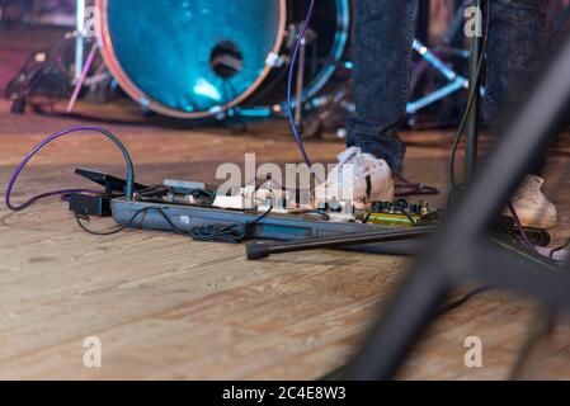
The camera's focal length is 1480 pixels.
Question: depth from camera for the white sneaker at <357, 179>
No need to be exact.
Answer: Approximately 4.6 m.

